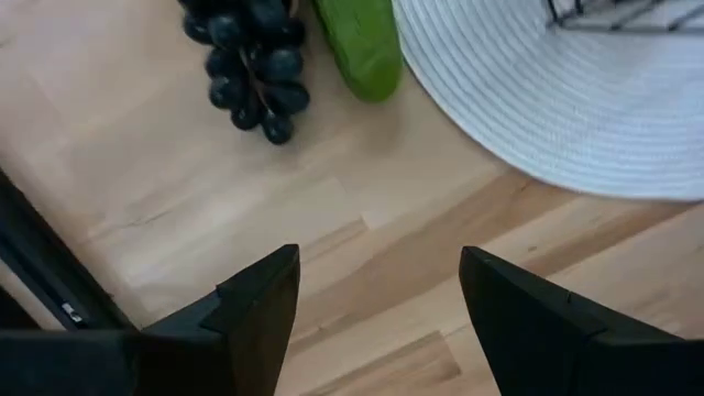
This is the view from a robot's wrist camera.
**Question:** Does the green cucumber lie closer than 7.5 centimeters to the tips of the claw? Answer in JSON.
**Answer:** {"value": false}

